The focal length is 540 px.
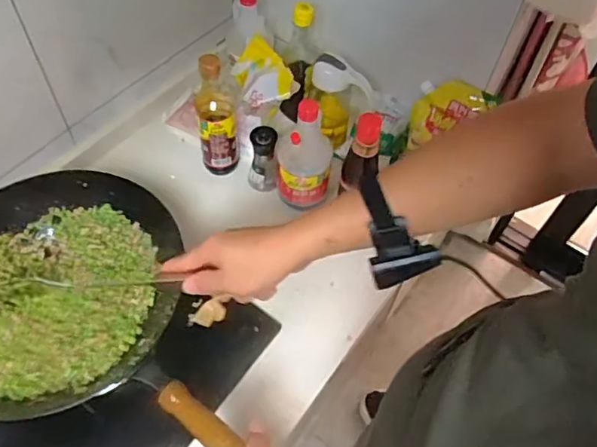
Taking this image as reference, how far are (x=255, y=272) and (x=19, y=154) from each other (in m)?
0.52

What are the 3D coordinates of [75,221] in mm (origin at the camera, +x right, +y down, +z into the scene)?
(-329, -6, 801)

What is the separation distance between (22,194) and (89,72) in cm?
24.2

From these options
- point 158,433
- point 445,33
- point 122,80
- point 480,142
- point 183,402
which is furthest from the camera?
point 122,80

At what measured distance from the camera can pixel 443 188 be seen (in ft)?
1.55

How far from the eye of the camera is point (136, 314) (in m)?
0.73

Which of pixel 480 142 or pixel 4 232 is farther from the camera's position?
pixel 4 232

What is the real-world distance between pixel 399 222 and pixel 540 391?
0.736ft

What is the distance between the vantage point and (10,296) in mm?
713

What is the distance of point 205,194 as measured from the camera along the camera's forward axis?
1010 mm

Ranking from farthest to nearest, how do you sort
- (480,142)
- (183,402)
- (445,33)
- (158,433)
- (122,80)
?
(122,80)
(445,33)
(158,433)
(183,402)
(480,142)

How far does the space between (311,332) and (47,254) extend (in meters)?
0.40

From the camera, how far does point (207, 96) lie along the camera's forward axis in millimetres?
868

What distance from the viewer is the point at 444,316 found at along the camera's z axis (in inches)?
70.95

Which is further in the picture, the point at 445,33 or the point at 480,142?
the point at 445,33

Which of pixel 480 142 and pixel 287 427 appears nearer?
pixel 480 142

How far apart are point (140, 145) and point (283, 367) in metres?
0.50

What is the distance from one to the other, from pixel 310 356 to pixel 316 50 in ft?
1.78

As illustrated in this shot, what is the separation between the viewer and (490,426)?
319mm

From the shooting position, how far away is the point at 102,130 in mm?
957

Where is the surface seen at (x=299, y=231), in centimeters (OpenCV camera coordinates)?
(0.1, 0.7, 53.2)

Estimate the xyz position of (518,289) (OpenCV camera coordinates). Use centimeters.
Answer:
(71.5, 20.8, 178.2)

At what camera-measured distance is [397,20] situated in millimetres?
850
